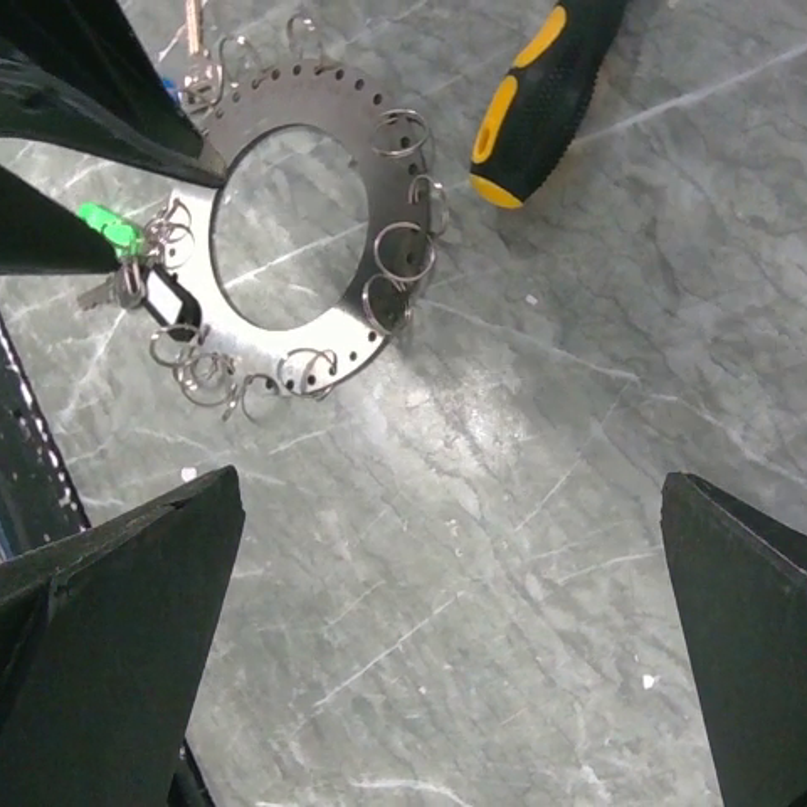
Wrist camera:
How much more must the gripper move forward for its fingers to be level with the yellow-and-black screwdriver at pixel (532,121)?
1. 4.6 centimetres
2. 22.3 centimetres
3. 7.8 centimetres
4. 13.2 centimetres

4

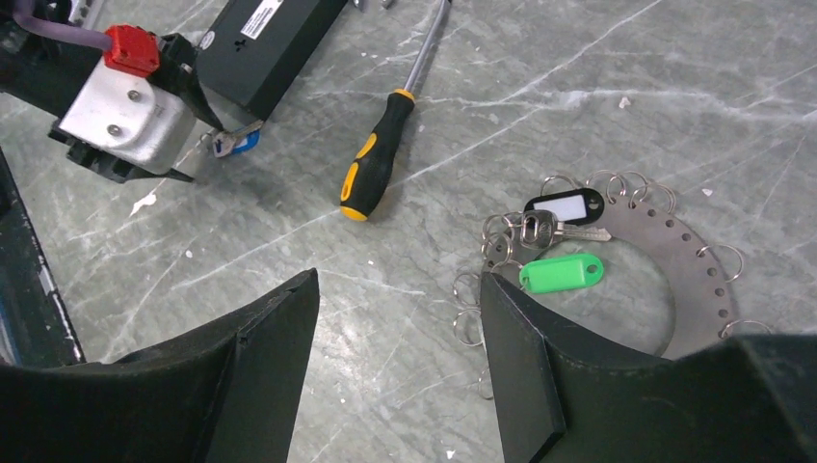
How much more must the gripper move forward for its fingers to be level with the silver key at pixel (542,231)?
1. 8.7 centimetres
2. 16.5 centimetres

1

